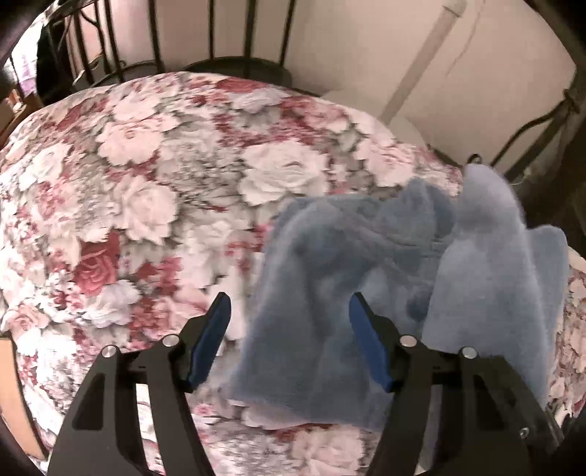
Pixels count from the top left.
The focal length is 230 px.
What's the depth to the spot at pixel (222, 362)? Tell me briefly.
16.8 centimetres from the camera.
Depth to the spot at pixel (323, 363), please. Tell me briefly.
Looks like 15.6 centimetres.
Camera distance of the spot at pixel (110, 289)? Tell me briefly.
16.1 centimetres, roughly.
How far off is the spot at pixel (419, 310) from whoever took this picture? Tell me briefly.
It's about 17.2 centimetres away.
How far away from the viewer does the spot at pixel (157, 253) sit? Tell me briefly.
17.9 centimetres.
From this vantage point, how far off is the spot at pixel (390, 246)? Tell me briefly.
I'd say 19.0 centimetres.
